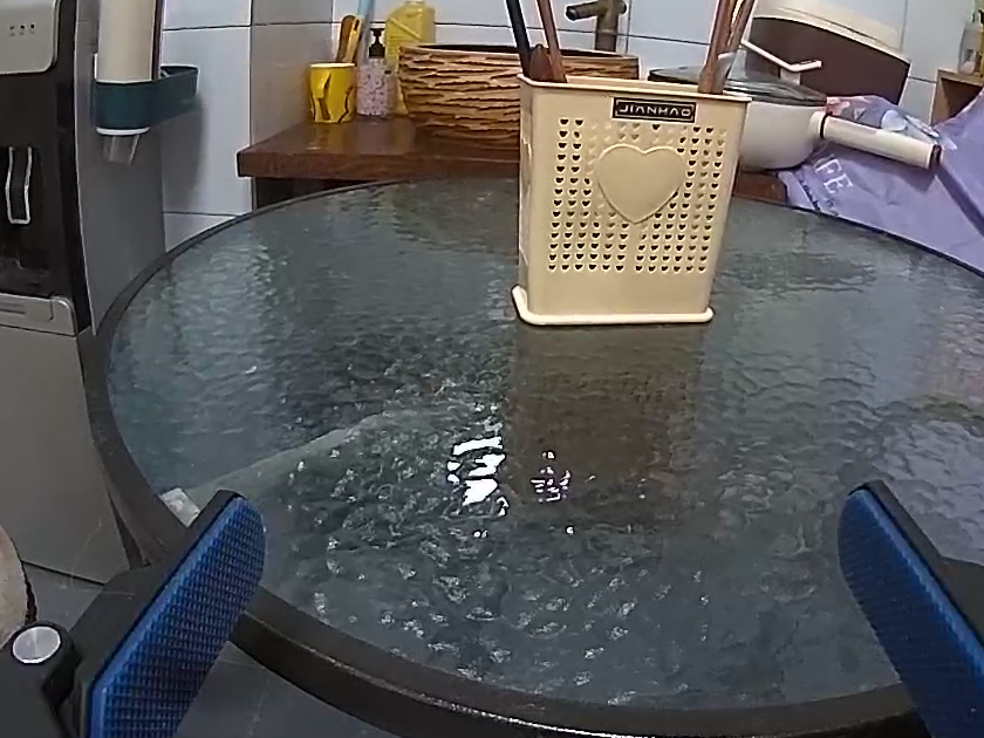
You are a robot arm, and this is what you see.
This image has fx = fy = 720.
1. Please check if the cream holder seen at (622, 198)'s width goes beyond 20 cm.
No
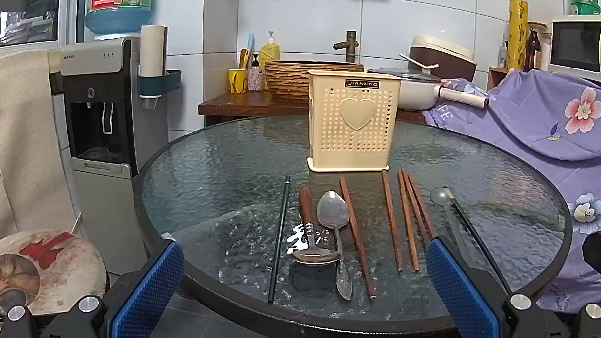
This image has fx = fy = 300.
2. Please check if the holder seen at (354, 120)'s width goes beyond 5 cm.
Yes
